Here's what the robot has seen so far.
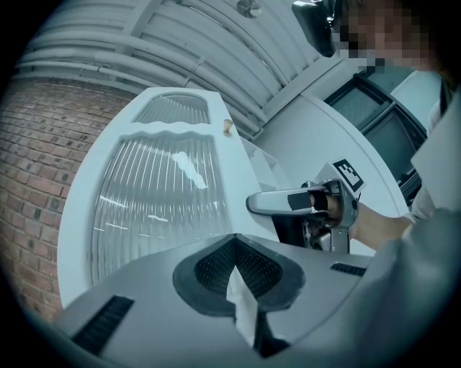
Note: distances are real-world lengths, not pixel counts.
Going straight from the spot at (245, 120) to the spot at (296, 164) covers seven hundred forty-nine millimetres.
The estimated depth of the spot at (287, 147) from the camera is one thousand one hundred sixty-seven millimetres.
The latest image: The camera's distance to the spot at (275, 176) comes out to eight hundred forty-five millimetres.
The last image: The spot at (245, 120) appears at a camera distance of one thousand one hundred forty-seven millimetres.
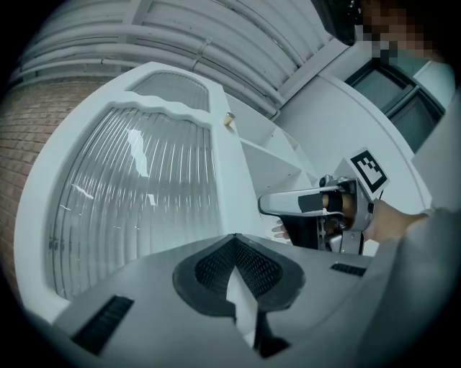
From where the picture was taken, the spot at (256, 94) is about nine hundred nine millimetres away.
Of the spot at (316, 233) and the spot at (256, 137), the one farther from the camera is the spot at (256, 137).
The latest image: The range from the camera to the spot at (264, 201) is one hundred twenty-eight millimetres.
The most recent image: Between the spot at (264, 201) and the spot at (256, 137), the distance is five hundred eighty-five millimetres.
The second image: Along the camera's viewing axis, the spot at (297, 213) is one hundred nine millimetres out.
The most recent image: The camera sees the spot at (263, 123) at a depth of five hundred forty-one millimetres.
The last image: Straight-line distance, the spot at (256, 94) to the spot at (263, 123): six hundred ninety-two millimetres.
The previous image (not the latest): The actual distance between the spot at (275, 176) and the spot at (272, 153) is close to five hundred eighty-nine millimetres.
